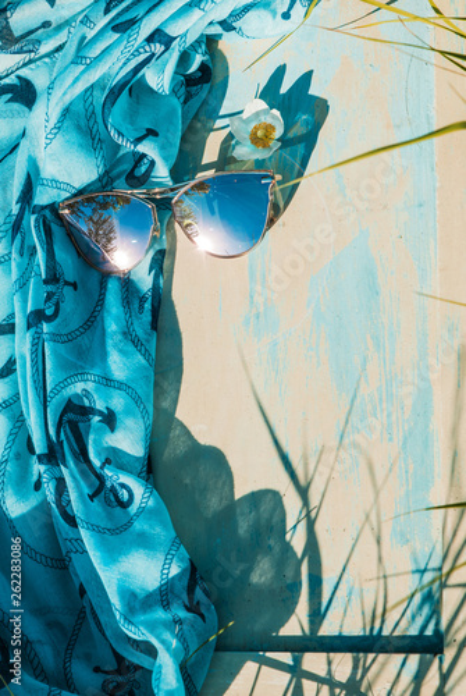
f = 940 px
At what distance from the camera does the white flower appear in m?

0.629

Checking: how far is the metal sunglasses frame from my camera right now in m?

0.634

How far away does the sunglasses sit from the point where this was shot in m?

0.629

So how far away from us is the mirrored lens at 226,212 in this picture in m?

0.628

